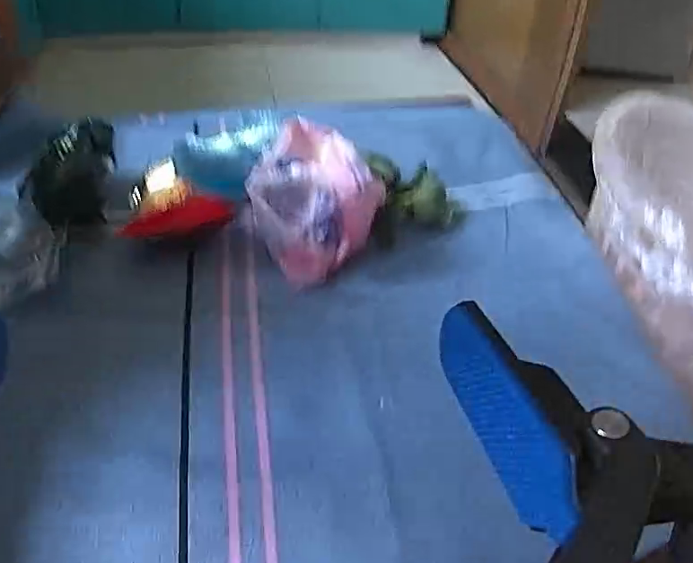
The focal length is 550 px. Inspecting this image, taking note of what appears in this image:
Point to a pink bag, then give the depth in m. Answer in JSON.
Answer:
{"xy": [316, 207], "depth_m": 0.291}

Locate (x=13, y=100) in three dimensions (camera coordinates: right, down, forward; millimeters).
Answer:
(-230, -121, 319)

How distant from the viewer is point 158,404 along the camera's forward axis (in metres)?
0.241

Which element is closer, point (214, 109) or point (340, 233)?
point (340, 233)

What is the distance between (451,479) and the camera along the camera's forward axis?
0.765 ft

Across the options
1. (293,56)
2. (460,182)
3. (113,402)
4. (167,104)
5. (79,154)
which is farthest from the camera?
(293,56)

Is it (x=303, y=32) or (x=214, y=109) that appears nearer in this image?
(x=214, y=109)

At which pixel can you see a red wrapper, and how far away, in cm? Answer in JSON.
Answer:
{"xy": [177, 218], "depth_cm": 29.2}

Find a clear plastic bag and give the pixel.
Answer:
[6,248]

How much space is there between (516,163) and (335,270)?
0.591ft

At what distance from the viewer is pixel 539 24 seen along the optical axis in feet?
3.811

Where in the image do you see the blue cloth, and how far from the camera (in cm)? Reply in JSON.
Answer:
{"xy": [244, 423], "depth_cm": 24.2}

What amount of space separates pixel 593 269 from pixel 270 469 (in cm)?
23.1

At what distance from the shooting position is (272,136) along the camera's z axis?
330 millimetres

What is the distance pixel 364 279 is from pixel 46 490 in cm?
19.8

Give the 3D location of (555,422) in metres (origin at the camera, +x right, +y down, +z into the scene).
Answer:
(0.034, 0.024, 0.083)

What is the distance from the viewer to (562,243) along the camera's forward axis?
348 millimetres

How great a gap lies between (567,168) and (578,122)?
286 mm

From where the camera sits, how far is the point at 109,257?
0.977 feet

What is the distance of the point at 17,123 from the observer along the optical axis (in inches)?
12.76

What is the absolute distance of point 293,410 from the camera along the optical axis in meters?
0.251
